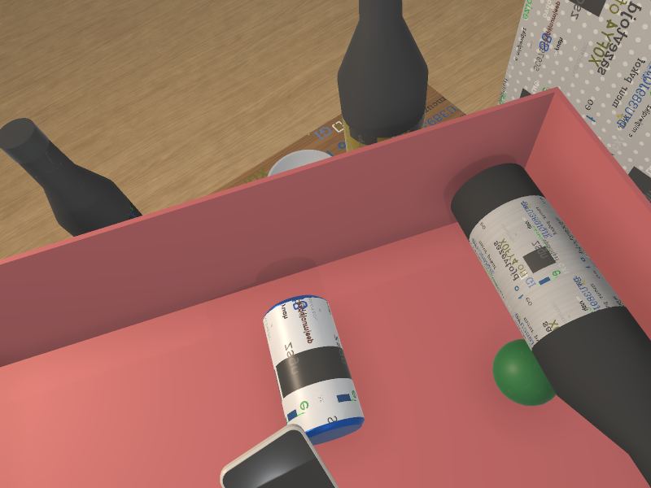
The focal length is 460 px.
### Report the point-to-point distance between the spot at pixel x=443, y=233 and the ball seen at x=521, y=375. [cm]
around 18.2 cm

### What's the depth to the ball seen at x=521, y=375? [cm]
around 38.4 cm

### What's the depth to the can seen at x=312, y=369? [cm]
around 39.5 cm

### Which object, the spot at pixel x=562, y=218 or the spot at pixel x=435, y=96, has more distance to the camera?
the spot at pixel x=435, y=96

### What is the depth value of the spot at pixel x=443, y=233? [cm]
around 51.6 cm

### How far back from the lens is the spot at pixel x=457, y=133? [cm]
around 38.7 cm

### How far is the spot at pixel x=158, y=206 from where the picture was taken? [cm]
around 177.2 cm

